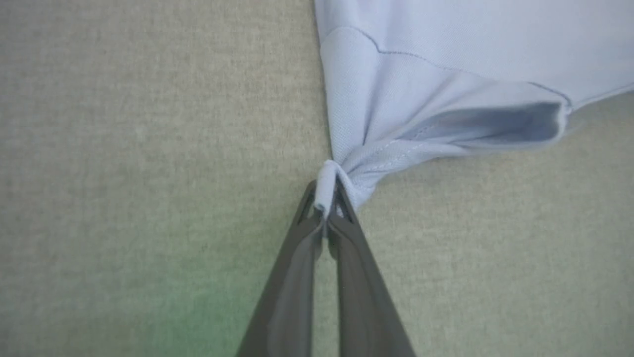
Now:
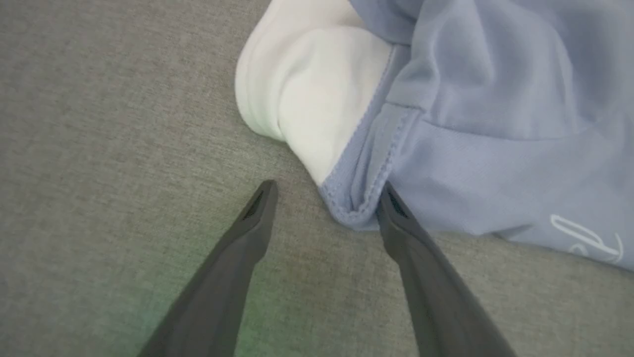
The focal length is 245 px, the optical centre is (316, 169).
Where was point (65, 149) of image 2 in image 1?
[76, 299]
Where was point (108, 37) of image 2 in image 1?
[52, 159]
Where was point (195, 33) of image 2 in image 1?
[148, 121]
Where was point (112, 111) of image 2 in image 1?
[103, 241]
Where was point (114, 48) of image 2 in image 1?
[66, 170]
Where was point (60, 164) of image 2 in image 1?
[80, 315]
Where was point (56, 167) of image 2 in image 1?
[77, 319]
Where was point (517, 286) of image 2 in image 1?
[504, 244]
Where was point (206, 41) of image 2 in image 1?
[164, 127]
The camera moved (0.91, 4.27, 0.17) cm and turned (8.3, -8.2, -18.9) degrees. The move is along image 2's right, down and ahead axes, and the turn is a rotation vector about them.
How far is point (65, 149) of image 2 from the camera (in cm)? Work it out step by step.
Same point in image 1: (76, 299)
Lens distortion: too large to triangulate
Depth: about 9.9 cm
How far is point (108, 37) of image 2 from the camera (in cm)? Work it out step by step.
Same point in image 1: (52, 159)
Lens distortion: too large to triangulate
Depth: about 11.6 cm
